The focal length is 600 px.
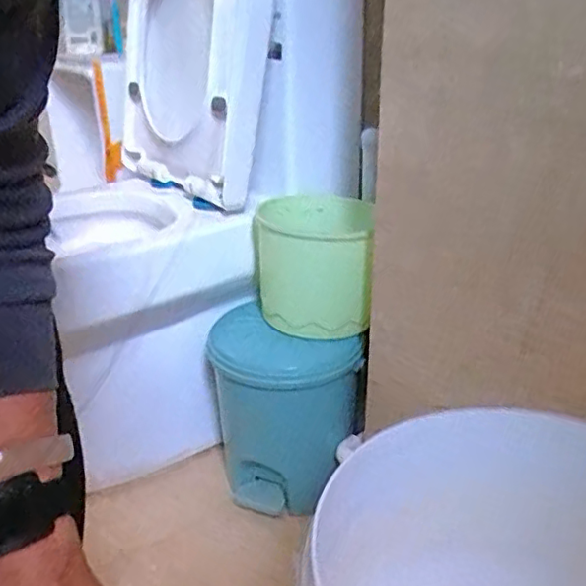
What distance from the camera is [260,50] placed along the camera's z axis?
75.5 cm

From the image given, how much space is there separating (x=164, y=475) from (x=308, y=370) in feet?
1.02

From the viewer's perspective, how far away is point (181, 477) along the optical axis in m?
0.92

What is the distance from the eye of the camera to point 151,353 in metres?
0.95

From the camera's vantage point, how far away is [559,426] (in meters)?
0.47

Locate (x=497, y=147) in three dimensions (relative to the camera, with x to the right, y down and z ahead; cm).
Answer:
(18.4, -13.1, 53.9)

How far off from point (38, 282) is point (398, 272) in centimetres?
47.0

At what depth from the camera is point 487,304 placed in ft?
2.04

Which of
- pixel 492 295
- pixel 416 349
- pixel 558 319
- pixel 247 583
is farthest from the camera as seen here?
pixel 247 583

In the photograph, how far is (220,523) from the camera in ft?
2.80

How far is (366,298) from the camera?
0.75 m

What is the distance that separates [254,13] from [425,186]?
30.7 cm

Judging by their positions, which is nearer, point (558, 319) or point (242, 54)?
point (558, 319)

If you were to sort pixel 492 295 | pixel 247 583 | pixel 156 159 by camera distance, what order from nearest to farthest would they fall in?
pixel 492 295
pixel 247 583
pixel 156 159

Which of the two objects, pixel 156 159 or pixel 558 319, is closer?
pixel 558 319

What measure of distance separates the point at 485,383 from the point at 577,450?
0.16 meters

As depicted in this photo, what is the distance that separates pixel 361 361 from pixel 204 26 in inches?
18.97

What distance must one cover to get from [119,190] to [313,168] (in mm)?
327

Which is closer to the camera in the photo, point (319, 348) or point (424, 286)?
point (424, 286)

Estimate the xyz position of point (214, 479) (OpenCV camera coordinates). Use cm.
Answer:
(-12.1, 28.8, 92.2)

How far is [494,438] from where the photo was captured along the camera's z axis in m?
0.49

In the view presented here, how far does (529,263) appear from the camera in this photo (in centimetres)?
57.3

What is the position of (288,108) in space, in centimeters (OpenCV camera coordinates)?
(-0.6, -25.9, 83.8)
